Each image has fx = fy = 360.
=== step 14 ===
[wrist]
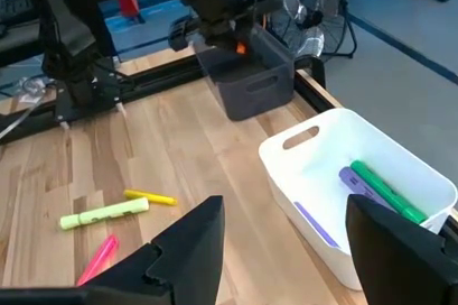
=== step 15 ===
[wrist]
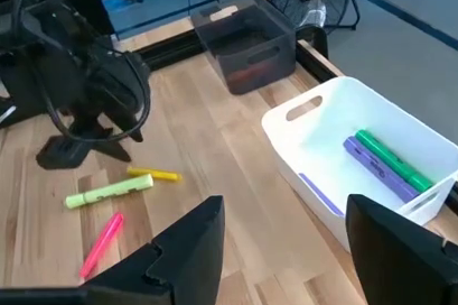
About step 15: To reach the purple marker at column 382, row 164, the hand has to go right.
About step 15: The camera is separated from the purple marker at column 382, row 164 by 43.1 centimeters.
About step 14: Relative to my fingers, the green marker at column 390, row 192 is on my right.
